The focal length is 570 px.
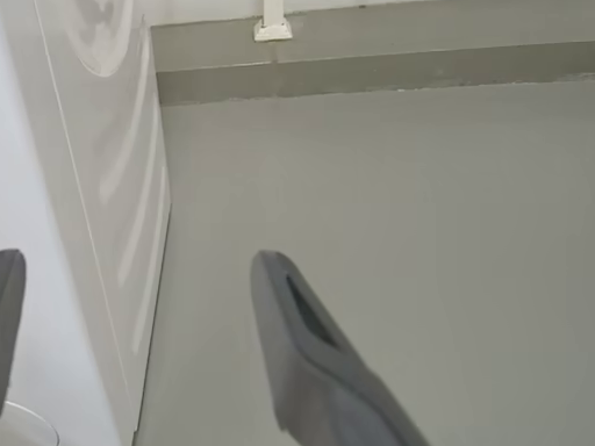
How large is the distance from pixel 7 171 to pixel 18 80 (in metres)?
0.06

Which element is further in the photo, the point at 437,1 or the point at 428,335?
the point at 437,1

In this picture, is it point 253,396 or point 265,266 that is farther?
point 253,396

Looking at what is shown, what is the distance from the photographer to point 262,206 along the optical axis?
903 millimetres

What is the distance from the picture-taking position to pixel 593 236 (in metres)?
0.87

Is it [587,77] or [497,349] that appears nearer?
[497,349]

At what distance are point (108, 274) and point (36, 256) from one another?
120mm

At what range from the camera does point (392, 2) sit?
1399mm

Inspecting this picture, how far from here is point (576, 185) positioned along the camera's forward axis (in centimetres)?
95.8

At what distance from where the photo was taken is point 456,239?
852 millimetres

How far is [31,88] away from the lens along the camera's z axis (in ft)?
0.96

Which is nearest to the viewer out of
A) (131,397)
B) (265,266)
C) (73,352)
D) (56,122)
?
(265,266)

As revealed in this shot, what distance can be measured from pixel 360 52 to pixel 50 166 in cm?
94.5

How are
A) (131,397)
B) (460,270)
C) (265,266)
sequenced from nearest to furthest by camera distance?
(265,266)
(131,397)
(460,270)

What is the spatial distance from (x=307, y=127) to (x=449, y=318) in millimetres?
490

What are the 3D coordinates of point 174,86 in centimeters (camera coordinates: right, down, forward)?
(-24.8, -28.3, 116.6)

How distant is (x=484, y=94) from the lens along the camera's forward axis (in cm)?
119.4

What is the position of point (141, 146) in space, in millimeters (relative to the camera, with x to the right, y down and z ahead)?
(-173, -86, 628)

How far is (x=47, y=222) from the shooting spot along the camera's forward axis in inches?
13.00

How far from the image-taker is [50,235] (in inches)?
13.23

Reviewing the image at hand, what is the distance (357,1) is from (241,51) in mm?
331

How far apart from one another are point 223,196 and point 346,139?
261 mm

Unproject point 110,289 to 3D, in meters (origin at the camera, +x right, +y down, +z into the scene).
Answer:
(-0.157, 0.058, 0.470)
